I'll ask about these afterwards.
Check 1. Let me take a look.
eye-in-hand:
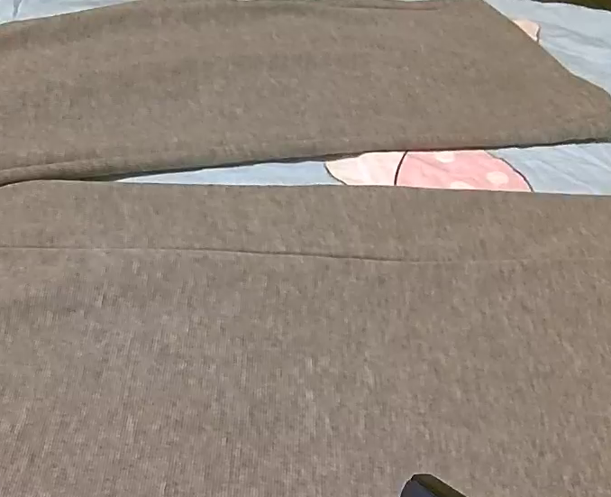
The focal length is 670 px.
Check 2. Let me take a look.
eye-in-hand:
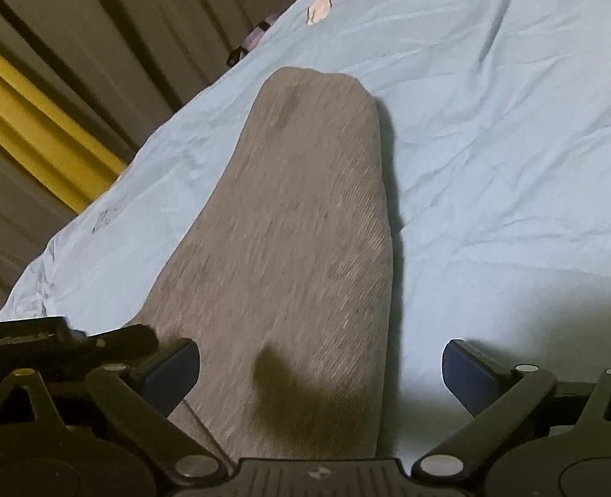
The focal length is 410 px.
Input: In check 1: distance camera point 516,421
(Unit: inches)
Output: 11 inches
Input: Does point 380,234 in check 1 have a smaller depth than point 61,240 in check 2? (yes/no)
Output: yes
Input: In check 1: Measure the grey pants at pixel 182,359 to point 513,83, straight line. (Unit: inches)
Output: 13 inches
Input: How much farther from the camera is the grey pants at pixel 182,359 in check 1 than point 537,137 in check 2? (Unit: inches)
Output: 4 inches
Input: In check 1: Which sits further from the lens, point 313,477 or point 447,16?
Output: point 447,16
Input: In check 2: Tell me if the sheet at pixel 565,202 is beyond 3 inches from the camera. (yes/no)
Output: yes
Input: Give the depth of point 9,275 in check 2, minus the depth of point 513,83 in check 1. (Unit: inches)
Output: 25 inches
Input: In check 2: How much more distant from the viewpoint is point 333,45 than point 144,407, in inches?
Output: 10 inches
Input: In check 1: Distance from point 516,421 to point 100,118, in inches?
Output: 11 inches
